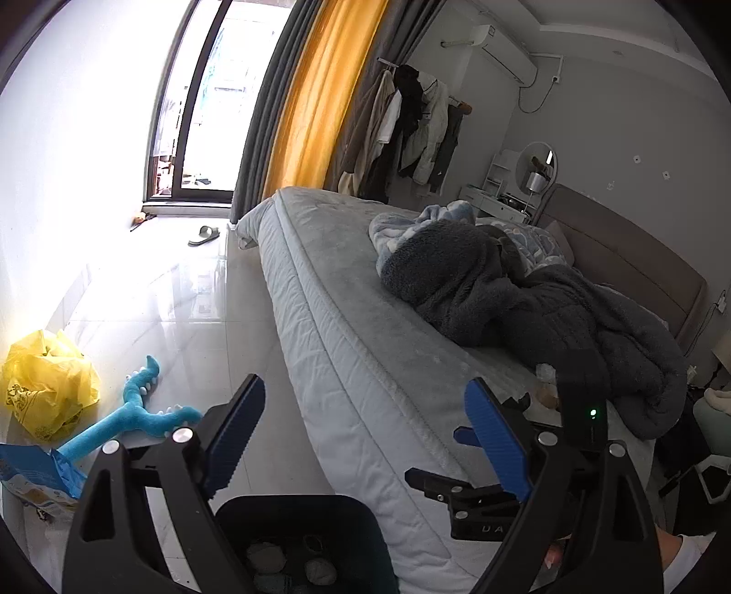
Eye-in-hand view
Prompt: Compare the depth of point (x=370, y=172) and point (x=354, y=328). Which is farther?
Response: point (x=370, y=172)

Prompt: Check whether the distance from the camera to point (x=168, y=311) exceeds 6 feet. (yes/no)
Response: No

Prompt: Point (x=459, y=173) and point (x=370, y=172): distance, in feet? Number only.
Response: 3.6

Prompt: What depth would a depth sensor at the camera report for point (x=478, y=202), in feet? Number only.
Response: 7.5

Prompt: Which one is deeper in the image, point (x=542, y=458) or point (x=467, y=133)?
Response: point (x=467, y=133)

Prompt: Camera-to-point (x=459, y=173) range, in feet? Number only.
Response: 7.7

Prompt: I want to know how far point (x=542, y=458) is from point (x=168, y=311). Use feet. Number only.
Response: 3.7

